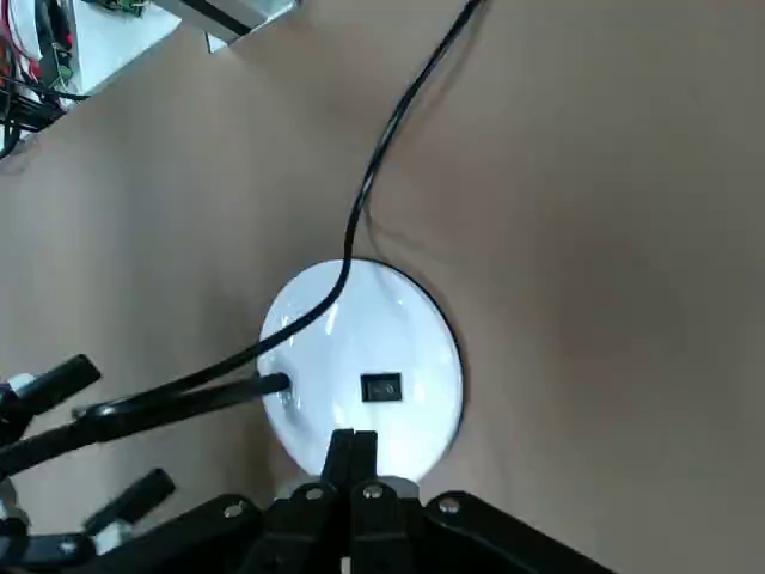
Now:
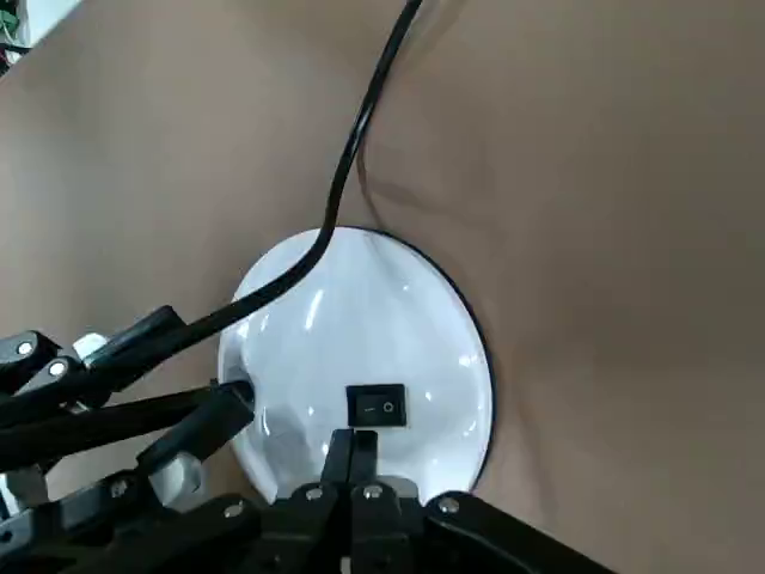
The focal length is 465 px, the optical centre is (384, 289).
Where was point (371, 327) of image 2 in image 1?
[376, 335]
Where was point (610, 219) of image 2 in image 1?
[543, 262]
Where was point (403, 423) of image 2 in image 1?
[400, 399]
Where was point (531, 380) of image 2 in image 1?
[490, 373]
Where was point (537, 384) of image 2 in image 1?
[494, 376]
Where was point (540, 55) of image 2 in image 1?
[496, 144]
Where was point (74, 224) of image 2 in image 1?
[127, 246]
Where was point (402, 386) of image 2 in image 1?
[400, 374]
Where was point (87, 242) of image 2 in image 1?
[139, 261]
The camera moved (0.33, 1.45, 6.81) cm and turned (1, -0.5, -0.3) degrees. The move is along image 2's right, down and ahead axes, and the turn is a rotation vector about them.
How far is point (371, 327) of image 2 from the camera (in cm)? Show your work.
In image 1: (376, 335)
Lens distortion: small
Without the rotation = (376, 335) rotated by (-1, 0.5, 0.3) degrees = (380, 343)
Shift in y = 343 - 327 = 16 px
Pixels from centre = 343 - 289 = 54 px
Depth = (focal length · move down - pixels from centre · move ahead) / shift = (465 · 1.45 - 54 · 6.81) / 16 = (674.25 - 367.74) / 16 = 306.51 / 16 = 19.2 cm
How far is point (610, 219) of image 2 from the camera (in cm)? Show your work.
In image 1: (543, 262)
Lens distortion: small
Without the rotation = (543, 262) rotated by (-1, 0.5, 0.3) degrees = (548, 271)
Shift in x = 548 - 610 = -62 px
Pixels from centre = 548 - 384 = 164 px
Depth = (focal length · move right - pixels from centre · move ahead) / shift = (465 · 0.33 - 164 · 6.81) / (-62) = (153.45 - 1116.84) / (-62) = -963.39 / (-62) = 15.5 cm
